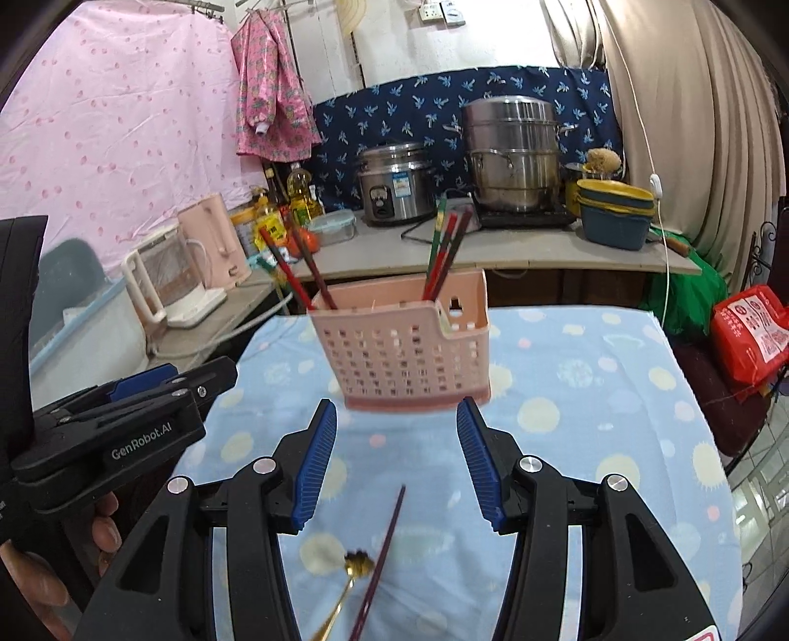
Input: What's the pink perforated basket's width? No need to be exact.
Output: Just about 179 millimeters.
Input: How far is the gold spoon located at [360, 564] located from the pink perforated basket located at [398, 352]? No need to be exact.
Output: About 216 millimeters.
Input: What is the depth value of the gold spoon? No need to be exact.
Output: Its depth is about 213 millimeters.
